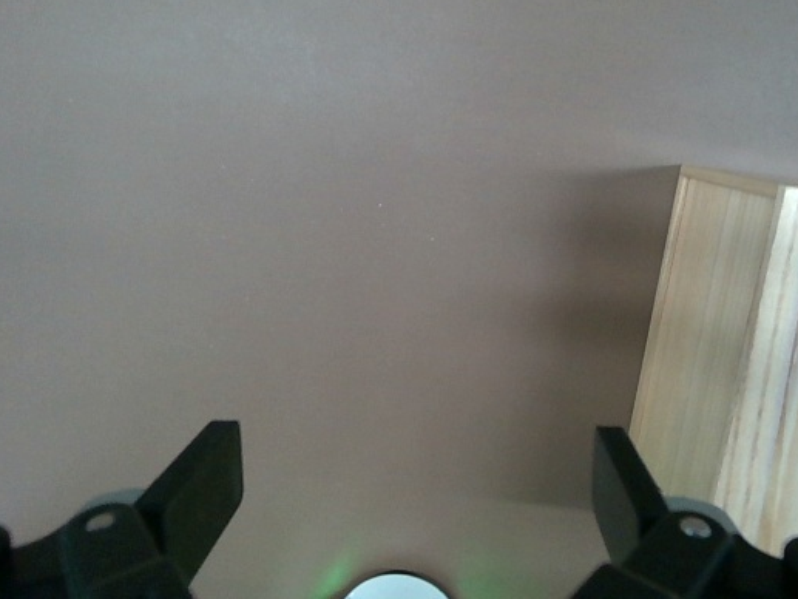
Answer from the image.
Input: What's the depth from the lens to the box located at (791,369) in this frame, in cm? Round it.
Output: Approx. 44 cm.
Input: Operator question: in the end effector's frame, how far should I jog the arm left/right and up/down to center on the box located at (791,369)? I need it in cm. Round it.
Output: 26 cm right; 6 cm down.
